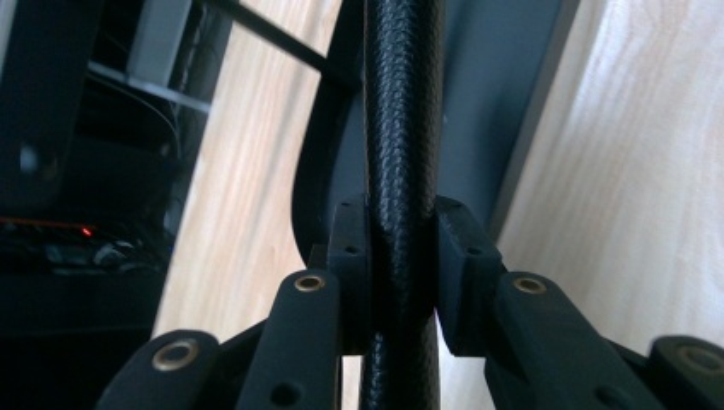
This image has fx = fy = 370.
What's the range from the camera to the spot at pixel [333, 158]? Use a full sentence.
Answer: The spot at pixel [333, 158] appears at a camera distance of 29.7 cm.
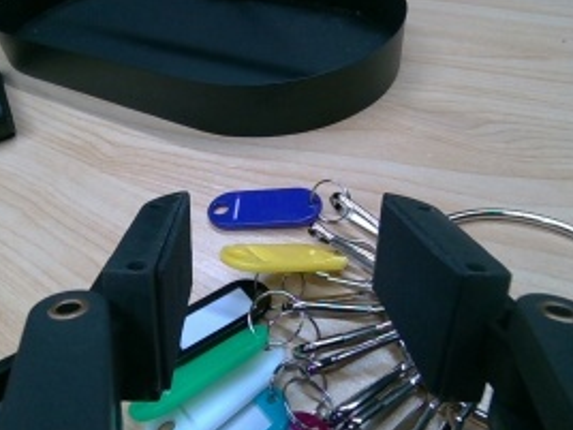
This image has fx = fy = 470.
What's the range from the camera to the spot at pixel [246, 35]? Use a full sentence.
Answer: The spot at pixel [246, 35] appears at a camera distance of 30.7 cm.
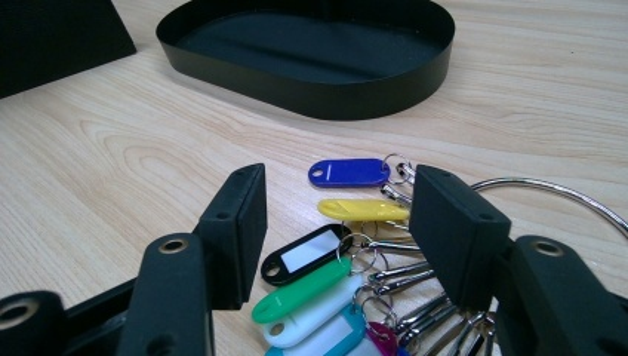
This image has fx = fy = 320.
What's the range from the camera to the spot at pixel [425, 229]? Use a full sentence.
Answer: The spot at pixel [425, 229] appears at a camera distance of 9.2 cm.
